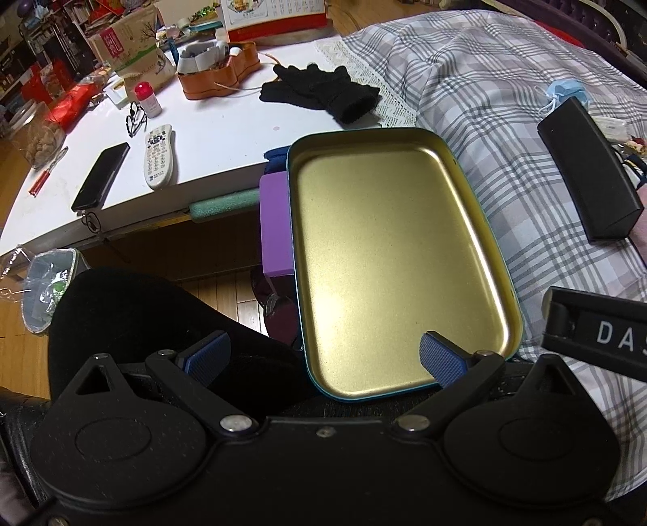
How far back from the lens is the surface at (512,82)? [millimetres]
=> 304 millimetres, roughly.
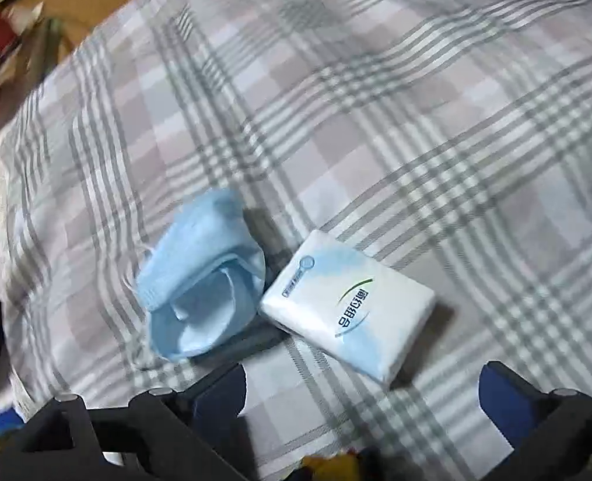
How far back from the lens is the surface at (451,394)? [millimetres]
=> 185 millimetres, roughly.
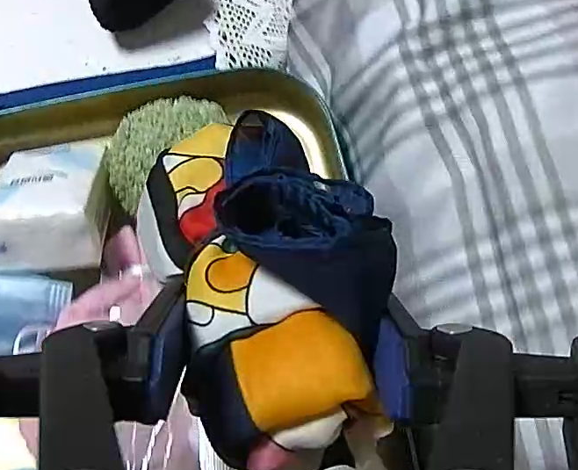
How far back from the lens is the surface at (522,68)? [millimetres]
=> 242 millimetres, roughly.
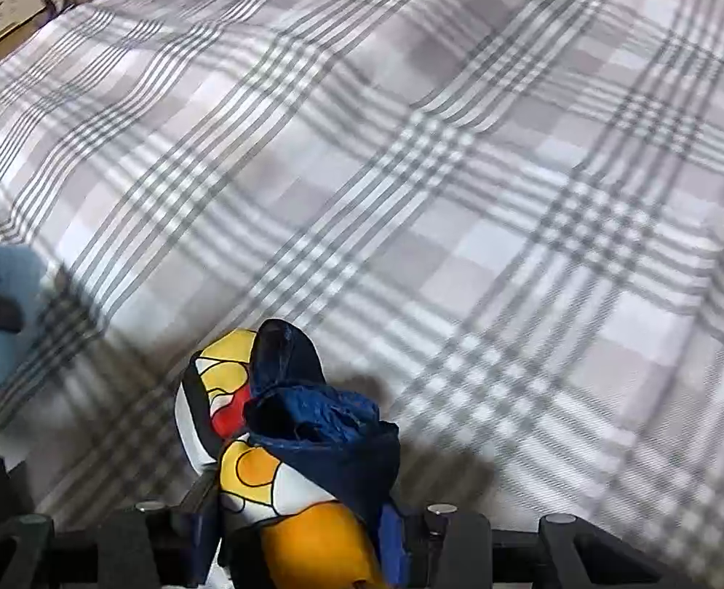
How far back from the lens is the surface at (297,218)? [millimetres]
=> 255 millimetres, roughly.
